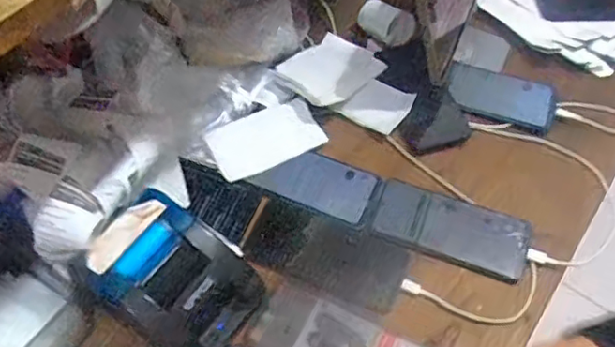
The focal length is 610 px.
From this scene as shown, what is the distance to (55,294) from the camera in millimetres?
603

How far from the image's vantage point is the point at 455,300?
25.07 inches

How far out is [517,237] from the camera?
0.674m

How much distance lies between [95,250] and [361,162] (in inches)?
12.67

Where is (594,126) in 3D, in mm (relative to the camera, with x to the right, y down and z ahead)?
(361, -60, 783)

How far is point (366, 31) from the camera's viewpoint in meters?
0.824

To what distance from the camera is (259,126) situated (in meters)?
0.728

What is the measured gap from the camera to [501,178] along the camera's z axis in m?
0.721

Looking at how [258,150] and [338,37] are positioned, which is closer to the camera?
[258,150]

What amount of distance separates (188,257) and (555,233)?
0.401m

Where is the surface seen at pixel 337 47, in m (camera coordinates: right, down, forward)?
(0.038, -0.163, 0.795)

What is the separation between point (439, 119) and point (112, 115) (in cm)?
38.5

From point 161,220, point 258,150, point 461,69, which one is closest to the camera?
point 161,220

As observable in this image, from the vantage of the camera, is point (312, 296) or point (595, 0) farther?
point (595, 0)

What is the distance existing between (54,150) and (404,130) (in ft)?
1.306

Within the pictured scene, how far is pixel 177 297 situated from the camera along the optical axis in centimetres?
57.1

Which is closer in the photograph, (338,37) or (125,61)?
(125,61)

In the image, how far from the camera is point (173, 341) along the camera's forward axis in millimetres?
564

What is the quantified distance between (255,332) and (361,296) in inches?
4.59

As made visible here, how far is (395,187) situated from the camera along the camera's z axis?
70.4cm

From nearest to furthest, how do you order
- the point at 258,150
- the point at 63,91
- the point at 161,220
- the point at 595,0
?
the point at 161,220 < the point at 63,91 < the point at 258,150 < the point at 595,0

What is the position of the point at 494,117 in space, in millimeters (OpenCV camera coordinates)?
(231, -69, 765)

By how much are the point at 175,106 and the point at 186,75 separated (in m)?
0.042
